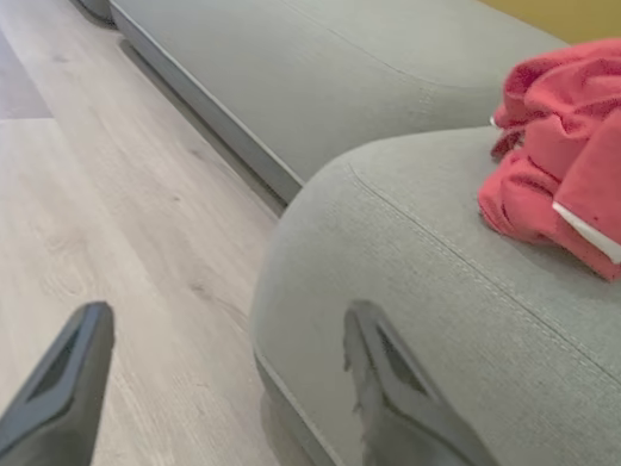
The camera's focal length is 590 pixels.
**Estimate how far pixel (233, 442) lies from pixel (192, 311) in the physical scene.**
0.217 m.

**Depth-wise, pixel (230, 99) or pixel (192, 311): which comes first?**
Pixel (192, 311).

**Tell me the distance from the viewpoint to pixel (484, 213).**
0.453 m.

**For this image, is the camera closer to pixel (233, 442) or not, when compared with pixel (10, 203)? (yes/no)**
Yes.

**Seen from the camera, which is farther off, pixel (199, 269) or pixel (198, 443)?**
Pixel (199, 269).

